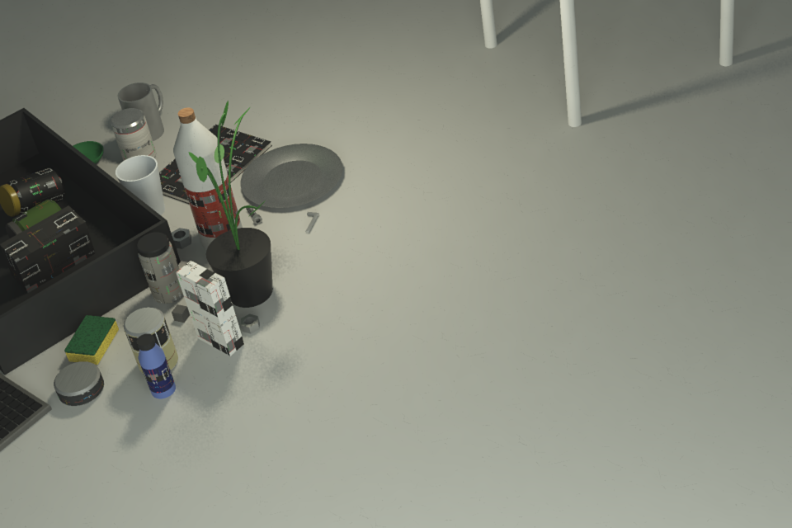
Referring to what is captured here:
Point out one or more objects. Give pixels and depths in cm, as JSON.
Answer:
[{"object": "jar", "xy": [159, 267], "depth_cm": 250.9}, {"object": "sponge", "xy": [91, 339], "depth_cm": 248.2}]

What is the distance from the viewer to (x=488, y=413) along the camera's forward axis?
224.7 cm

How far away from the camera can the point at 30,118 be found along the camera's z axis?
2929 mm

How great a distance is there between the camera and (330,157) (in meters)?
2.837

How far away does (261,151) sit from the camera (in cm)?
290.0

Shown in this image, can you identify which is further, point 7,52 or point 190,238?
point 7,52

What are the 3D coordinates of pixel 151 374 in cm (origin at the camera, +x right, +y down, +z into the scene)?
(-42.8, 19.3, 234.2)

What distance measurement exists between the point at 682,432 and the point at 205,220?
1019mm

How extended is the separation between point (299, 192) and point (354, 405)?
2.051ft

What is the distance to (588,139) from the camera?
9.115ft

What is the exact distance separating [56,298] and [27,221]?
0.283 metres

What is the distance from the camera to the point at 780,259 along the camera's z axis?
2429 mm

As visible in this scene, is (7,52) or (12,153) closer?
(12,153)

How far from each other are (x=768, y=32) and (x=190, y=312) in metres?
1.453

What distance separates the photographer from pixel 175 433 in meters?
2.314

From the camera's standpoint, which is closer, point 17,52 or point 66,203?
point 66,203

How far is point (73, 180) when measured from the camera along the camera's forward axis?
2918 mm

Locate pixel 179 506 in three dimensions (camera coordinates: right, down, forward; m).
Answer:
(-0.355, 0.398, 2.189)
